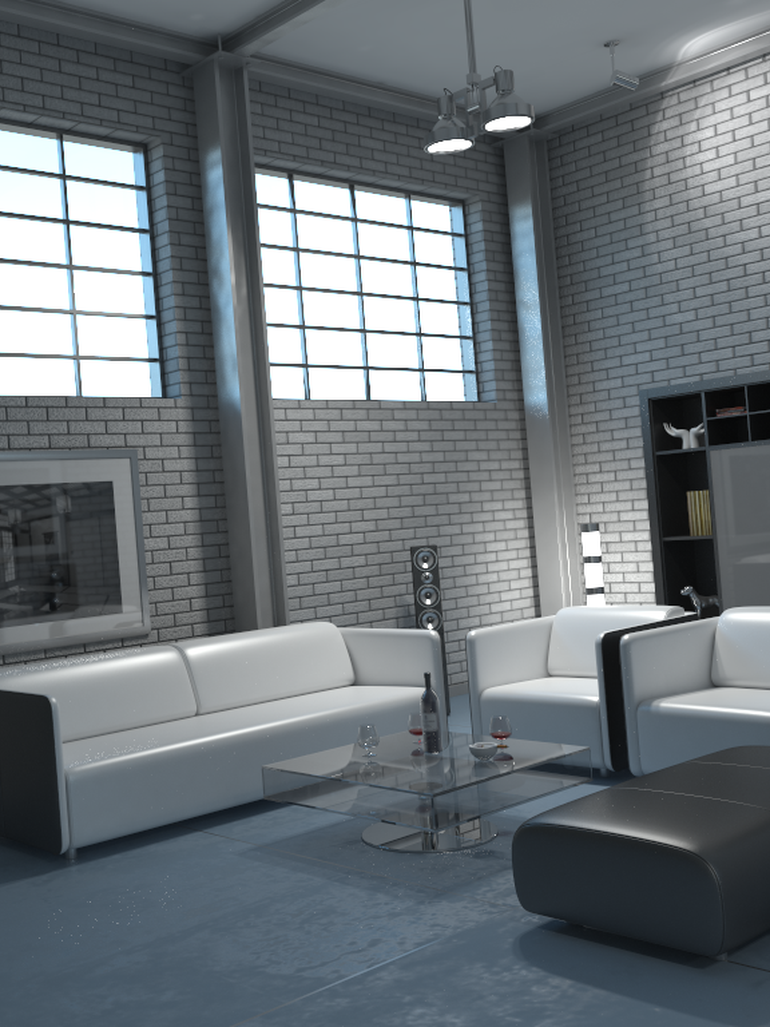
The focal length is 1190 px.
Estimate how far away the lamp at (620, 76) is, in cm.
716.6
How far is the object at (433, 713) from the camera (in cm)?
469.3
